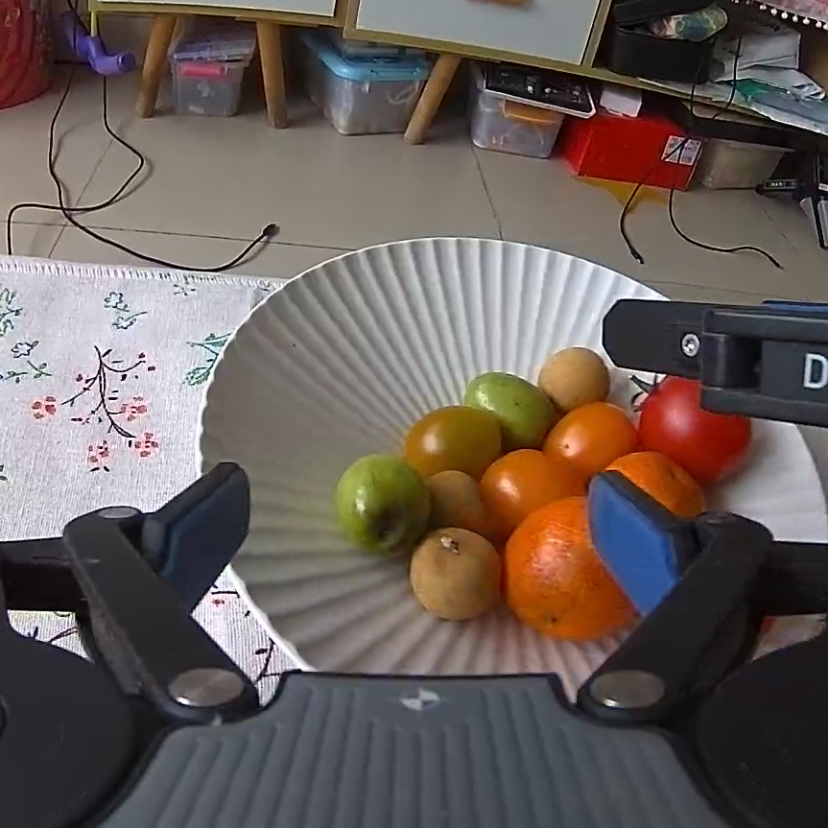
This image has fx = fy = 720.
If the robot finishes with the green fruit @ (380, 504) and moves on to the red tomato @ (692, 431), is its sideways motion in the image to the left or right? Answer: Right.
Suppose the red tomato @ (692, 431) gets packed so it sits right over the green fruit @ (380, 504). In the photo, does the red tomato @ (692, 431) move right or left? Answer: Left.
